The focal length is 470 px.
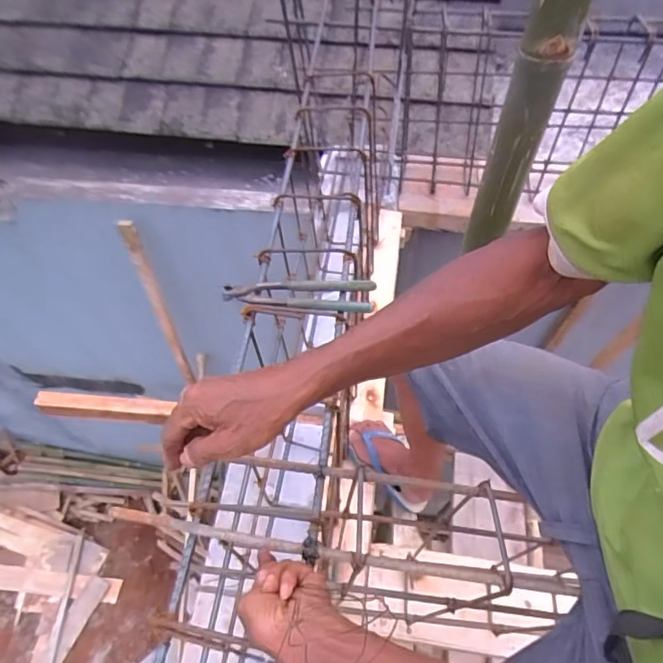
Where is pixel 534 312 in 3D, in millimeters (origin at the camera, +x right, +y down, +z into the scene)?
(165, -16, 383)

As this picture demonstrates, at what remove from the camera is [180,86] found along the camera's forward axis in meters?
2.340

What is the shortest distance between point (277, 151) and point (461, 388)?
2.084 metres

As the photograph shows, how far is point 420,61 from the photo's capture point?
7.000 ft

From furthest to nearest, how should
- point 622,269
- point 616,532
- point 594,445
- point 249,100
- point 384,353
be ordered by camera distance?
1. point 249,100
2. point 594,445
3. point 616,532
4. point 384,353
5. point 622,269

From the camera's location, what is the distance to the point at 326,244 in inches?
56.01

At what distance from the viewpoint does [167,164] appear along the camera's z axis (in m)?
2.556

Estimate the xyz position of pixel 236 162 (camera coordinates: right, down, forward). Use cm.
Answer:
(-50.8, -90.6, 252.3)

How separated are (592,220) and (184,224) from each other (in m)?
2.122

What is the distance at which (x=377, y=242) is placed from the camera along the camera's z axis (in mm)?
1367

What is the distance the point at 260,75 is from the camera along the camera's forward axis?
2.327m

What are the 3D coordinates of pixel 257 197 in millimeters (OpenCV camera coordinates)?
(-318, -574, 2006)

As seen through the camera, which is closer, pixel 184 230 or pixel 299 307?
pixel 299 307

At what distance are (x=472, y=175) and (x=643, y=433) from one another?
1373 mm

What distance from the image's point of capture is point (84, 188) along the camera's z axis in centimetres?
208.7

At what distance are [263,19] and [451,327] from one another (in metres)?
2.478

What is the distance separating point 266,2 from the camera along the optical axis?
7.594 feet

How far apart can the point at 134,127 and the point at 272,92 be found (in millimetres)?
708

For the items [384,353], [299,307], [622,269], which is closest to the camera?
[622,269]

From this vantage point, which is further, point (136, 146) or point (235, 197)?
point (136, 146)

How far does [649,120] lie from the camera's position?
10.93 inches

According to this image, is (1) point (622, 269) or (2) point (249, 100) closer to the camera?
(1) point (622, 269)

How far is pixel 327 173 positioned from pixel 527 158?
99.6 cm
